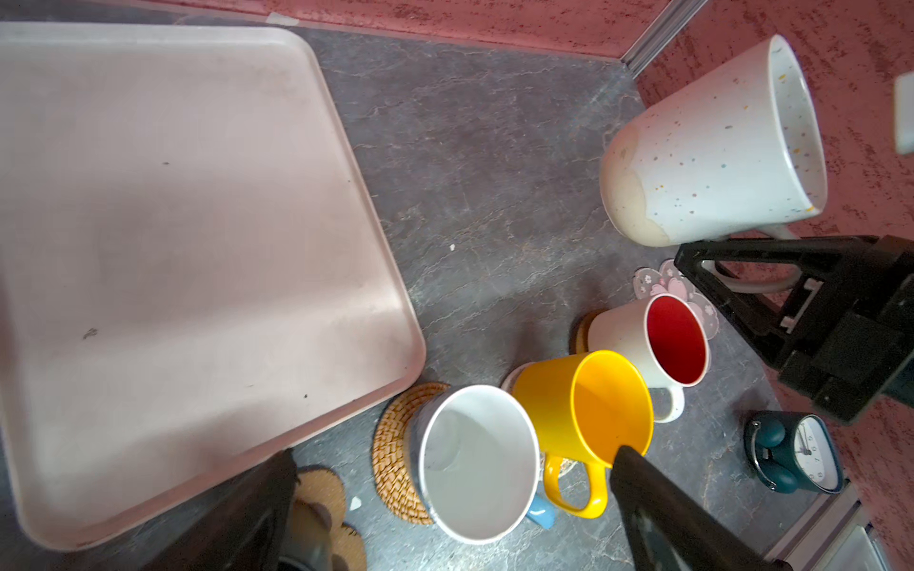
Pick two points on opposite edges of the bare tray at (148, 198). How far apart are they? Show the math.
Real span ≈ 39.5 cm
Opposite edges: (213, 26), (213, 486)
Span in pixels = 486 - 26 = 460 px
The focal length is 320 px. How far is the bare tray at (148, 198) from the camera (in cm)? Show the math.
Depth = focal length · real span / span in pixels = 320 · 39.5 / 460 = 27.5 cm
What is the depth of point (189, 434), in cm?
23.6
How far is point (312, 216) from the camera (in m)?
0.31
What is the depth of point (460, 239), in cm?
36.7
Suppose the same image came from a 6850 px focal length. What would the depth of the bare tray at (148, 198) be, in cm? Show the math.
Depth = focal length · real span / span in pixels = 6850 · 39.5 / 460 = 588.2 cm
